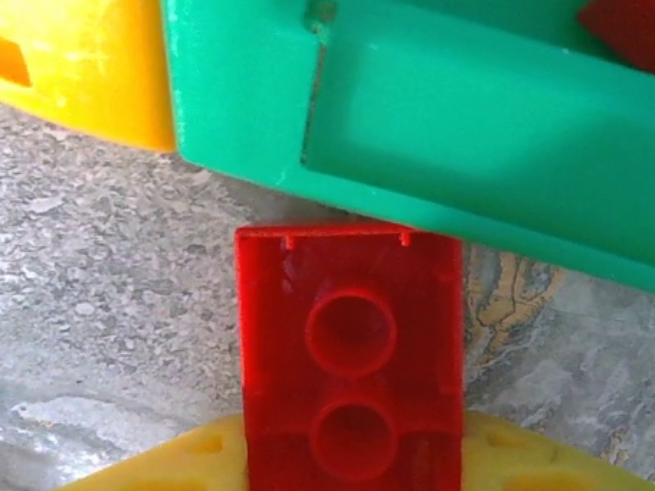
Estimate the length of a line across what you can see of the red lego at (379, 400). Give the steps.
Real size: about 3.1 cm
Endpoints: (244, 400), (461, 400)
Size in the image = 461 - 244 = 217 px
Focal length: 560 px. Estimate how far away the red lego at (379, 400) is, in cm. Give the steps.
Depth = focal length * real size / size in the image = 560 * 3.1 / 217 = 8.0 cm
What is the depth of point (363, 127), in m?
0.060
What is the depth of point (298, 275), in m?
0.078
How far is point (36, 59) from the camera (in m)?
0.062
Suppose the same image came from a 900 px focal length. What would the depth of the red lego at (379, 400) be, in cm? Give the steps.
Depth = focal length * real size / size in the image = 900 * 3.1 / 217 = 12.9 cm
